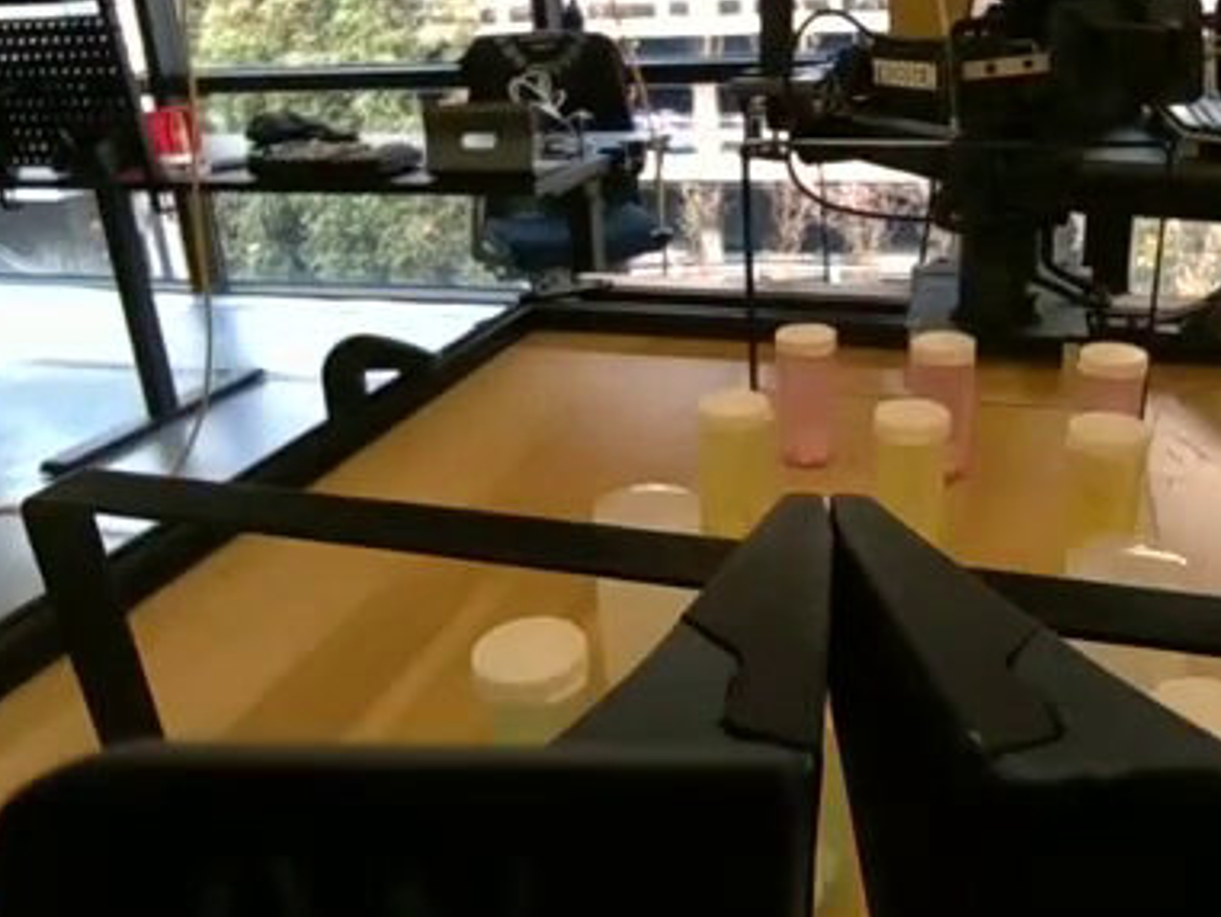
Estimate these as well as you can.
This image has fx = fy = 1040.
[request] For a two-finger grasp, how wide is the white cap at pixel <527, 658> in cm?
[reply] Around 2.8 centimetres, I'd say.
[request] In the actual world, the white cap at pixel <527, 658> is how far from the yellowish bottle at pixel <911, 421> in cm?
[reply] Roughly 17.6 centimetres.
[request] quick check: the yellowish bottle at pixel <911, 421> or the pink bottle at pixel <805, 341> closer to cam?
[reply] The yellowish bottle, by the look of it.
